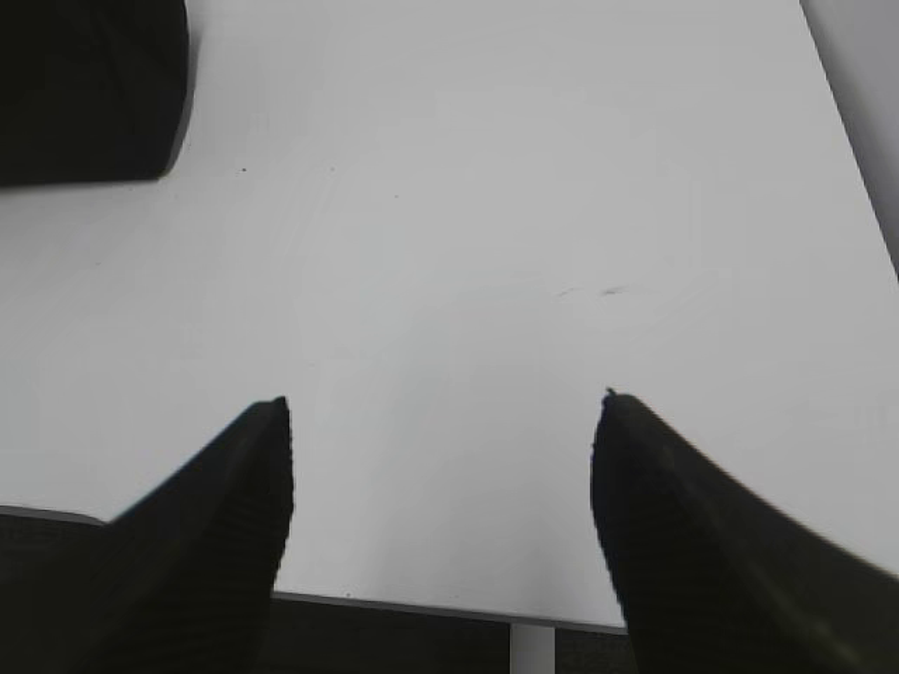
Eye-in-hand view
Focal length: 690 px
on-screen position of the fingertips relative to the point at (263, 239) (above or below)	below
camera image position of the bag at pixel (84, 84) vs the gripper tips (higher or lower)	higher
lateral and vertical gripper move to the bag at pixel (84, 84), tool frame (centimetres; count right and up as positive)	[-19.5, 2.8]
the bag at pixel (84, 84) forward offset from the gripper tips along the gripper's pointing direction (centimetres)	31.0
